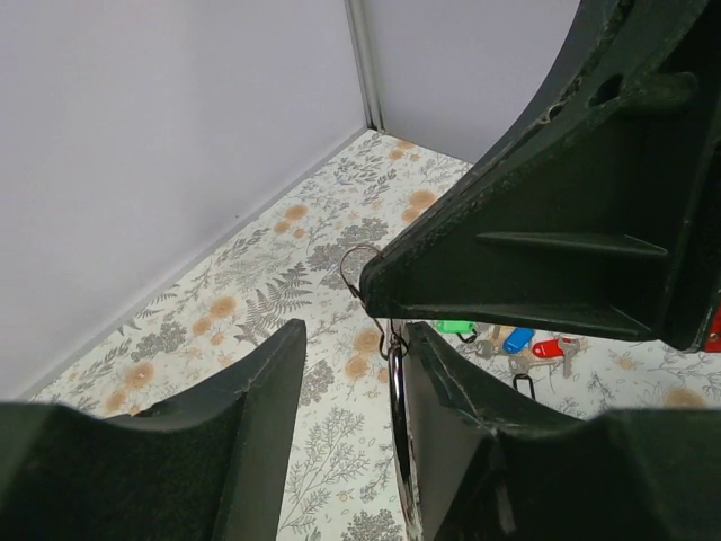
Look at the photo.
[request] Using depth, how far is the surface at (310,338) from the surface at (480,413) (millimetres)?
[reply] 532 millimetres
[request] Using depth, how far is the surface at (537,182) from the surface at (365,247) (millimetres)?
[reply] 567 millimetres
[request] Using depth, how far is the surface at (176,141) from the surface at (612,44) (millimetres)?
[reply] 653 millimetres
[request] Can you tell how far the surface at (480,413) is from the camera (millimetres)?
[reply] 75 millimetres
[request] depth of the surface at (349,187)
Use millimetres.
[reply] 787 millimetres
[request] From the camera, how far is the surface at (176,141) (millimetres)?
[reply] 647 millimetres
[request] How far into the scene is the surface at (310,338), counting from the camera (millimetres)?
[reply] 595 millimetres
